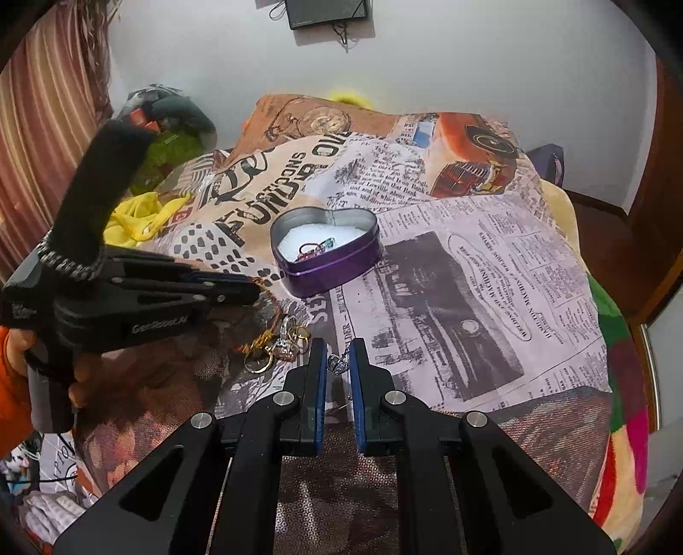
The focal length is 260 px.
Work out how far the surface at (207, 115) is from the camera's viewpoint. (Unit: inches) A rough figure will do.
53 inches
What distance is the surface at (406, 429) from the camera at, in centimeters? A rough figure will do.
6 centimeters
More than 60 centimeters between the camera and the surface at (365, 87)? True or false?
true
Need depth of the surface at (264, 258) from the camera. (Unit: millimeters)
254 millimeters
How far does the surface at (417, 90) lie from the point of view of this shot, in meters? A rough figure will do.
1.03 meters
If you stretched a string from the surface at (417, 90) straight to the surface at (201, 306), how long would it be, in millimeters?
1432 millimeters
